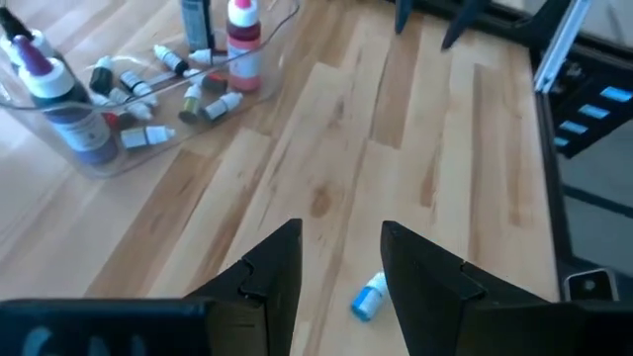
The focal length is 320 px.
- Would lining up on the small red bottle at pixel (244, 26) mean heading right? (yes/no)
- No.
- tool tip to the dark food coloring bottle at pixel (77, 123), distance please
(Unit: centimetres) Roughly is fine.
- 26 centimetres.
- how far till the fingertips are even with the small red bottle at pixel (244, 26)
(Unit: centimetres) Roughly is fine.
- 25 centimetres.
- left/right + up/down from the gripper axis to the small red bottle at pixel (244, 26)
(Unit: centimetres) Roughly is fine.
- 8 centimetres to the left / 9 centimetres up.
